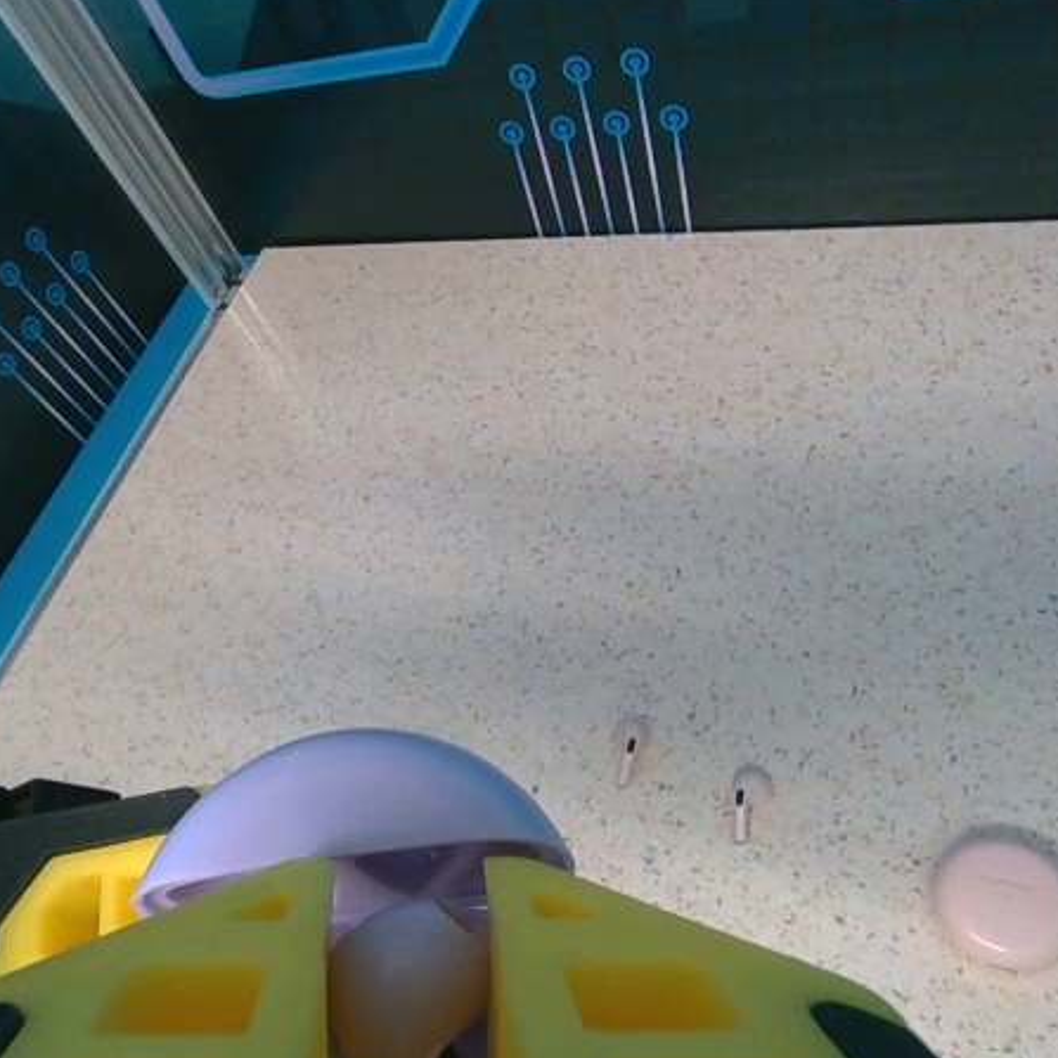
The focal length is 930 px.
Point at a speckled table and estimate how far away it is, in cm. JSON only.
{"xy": [704, 462], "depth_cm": 53.3}
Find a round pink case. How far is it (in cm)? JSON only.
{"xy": [1004, 902], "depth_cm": 35.2}
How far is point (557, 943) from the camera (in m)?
0.072
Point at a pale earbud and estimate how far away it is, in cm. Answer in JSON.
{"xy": [405, 992], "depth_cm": 8.2}
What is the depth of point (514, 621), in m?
0.522
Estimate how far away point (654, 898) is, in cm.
41.8
